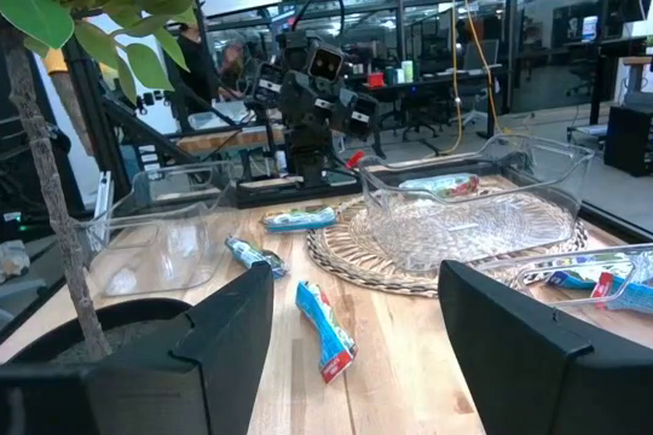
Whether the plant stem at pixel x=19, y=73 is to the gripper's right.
no

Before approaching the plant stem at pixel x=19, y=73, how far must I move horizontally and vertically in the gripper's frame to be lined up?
left by 14.2 cm / up by 5.3 cm

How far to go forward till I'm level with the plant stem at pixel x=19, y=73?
8.1 cm

